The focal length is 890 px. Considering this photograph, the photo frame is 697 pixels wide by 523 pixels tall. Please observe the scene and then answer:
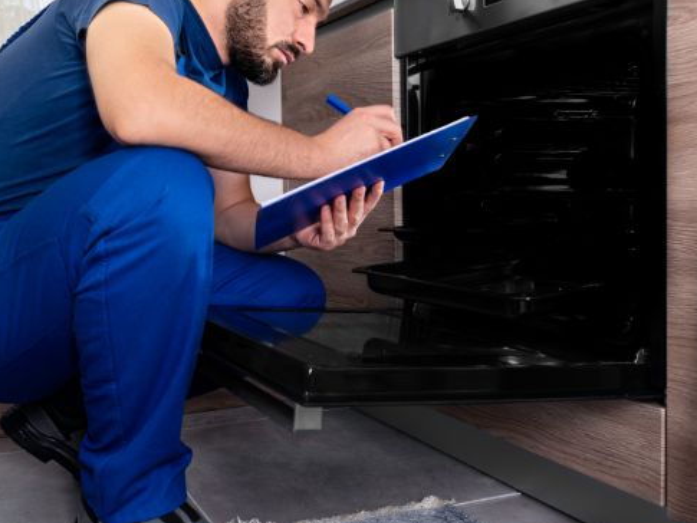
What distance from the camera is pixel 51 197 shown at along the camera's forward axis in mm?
1168

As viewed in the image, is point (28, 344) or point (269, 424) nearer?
point (28, 344)

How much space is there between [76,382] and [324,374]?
2.18ft

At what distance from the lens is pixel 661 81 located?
1.10 metres

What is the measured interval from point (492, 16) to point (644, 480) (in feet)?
2.35

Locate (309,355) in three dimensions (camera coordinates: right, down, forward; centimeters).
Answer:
(-4, 11, 100)

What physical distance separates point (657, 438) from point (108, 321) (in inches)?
27.8

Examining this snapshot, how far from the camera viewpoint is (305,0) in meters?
1.40

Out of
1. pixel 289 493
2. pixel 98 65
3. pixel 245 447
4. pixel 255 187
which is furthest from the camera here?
pixel 255 187

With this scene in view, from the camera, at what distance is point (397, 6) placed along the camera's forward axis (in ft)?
5.41

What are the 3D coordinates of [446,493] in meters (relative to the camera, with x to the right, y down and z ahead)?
(0.16, 0.39, 1.49)

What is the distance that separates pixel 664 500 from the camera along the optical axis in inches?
44.2

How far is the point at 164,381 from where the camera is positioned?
1138 millimetres

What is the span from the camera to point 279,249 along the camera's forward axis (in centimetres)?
158

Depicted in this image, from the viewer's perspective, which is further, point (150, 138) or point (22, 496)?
point (22, 496)

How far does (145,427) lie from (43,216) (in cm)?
31

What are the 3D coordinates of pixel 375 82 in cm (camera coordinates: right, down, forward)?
(5, -35, 174)

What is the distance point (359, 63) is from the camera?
5.90 ft

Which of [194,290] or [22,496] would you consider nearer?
[194,290]

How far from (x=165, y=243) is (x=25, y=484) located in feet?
2.48

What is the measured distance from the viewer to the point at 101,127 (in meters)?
1.29

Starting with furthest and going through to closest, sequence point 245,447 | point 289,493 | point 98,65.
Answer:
1. point 245,447
2. point 289,493
3. point 98,65

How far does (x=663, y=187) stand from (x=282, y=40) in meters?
0.62
